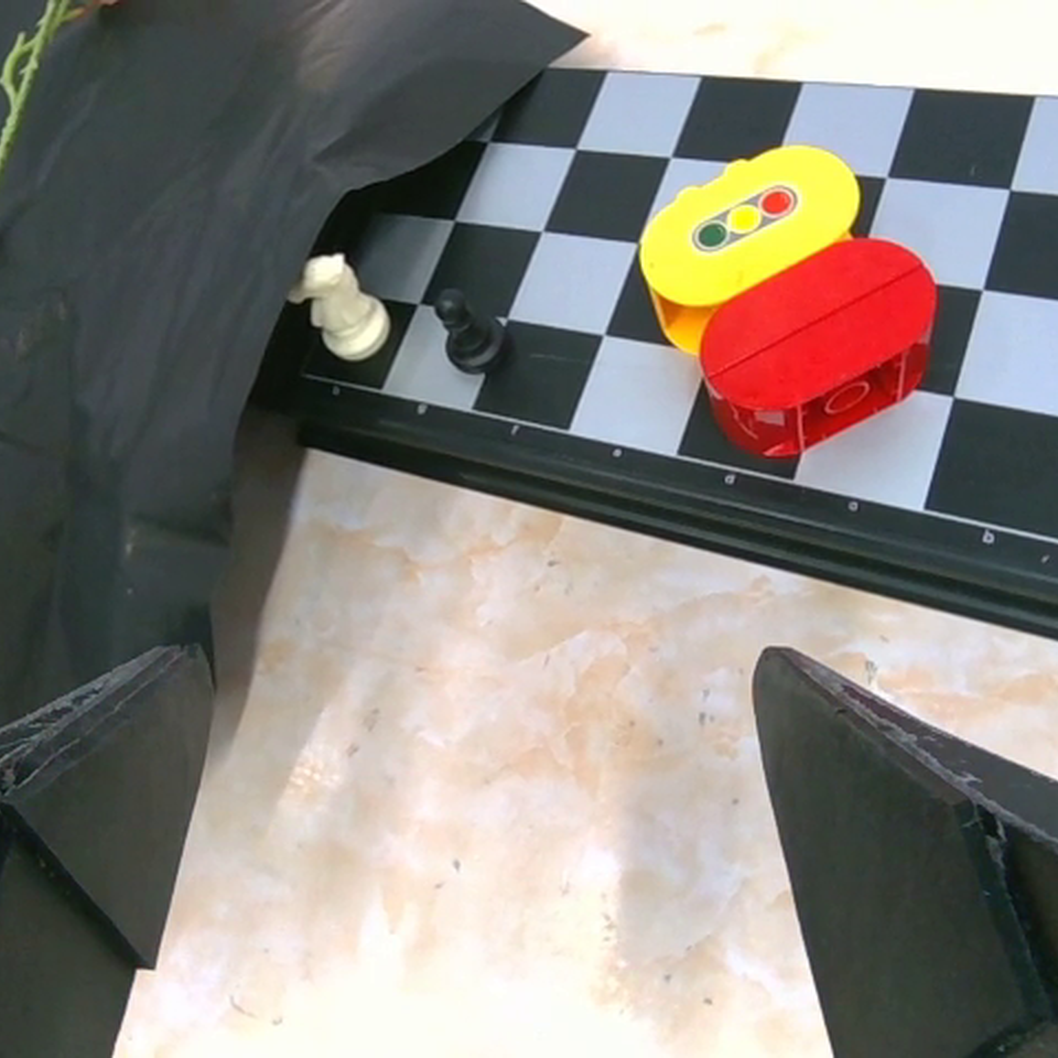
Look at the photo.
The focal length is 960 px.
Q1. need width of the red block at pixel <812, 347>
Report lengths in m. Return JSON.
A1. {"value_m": 0.064}

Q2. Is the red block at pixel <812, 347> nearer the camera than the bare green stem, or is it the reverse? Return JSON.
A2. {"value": "red block"}

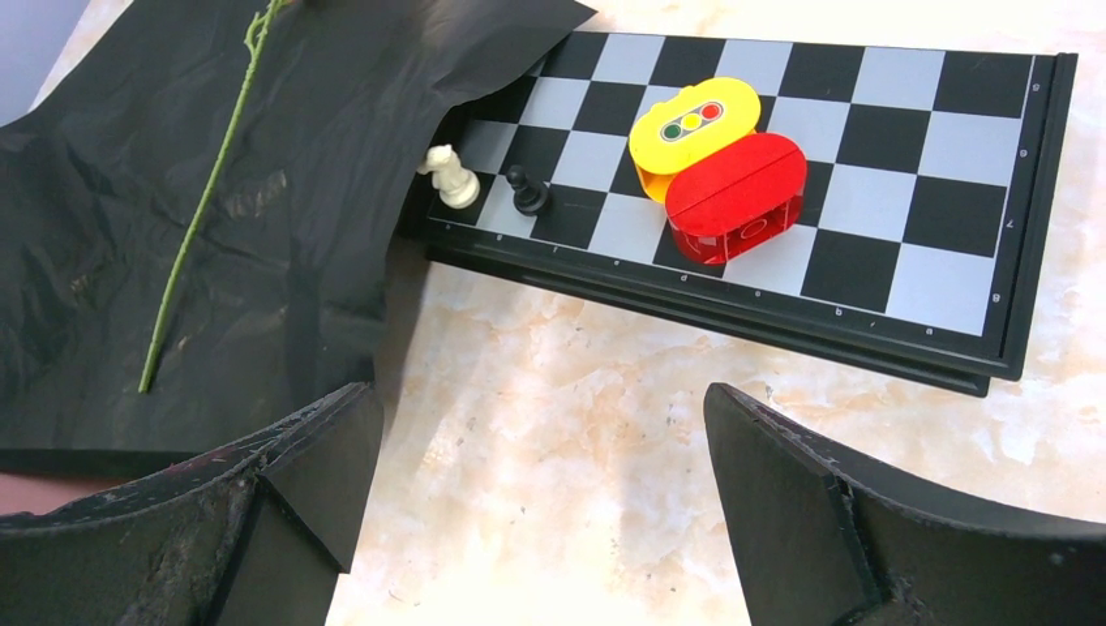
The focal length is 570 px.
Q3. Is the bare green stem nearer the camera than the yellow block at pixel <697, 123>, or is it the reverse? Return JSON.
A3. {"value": "yellow block"}

